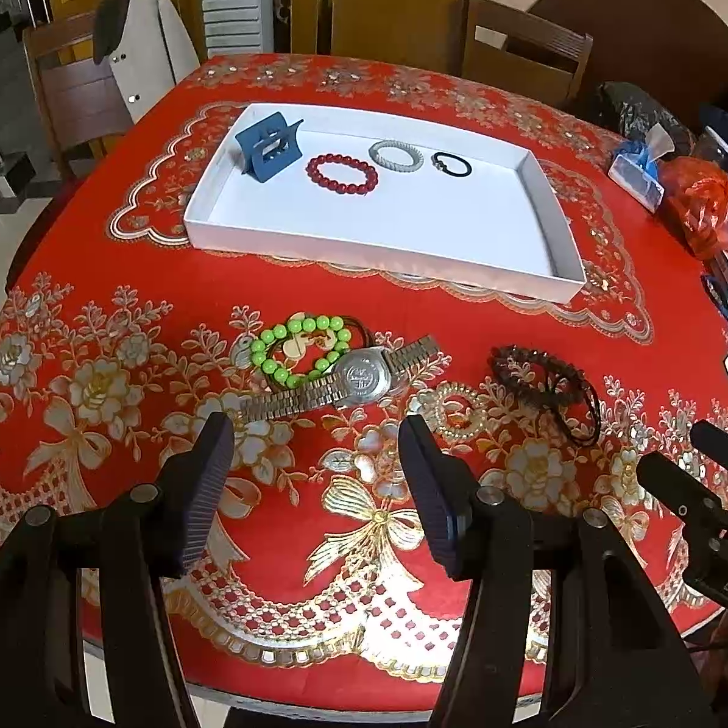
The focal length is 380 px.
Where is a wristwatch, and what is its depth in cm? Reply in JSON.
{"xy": [365, 374], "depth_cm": 23.1}
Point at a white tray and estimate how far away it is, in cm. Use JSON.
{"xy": [490, 228], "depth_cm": 32.3}
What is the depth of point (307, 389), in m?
0.227
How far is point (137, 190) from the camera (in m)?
0.340
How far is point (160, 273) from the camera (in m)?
0.285
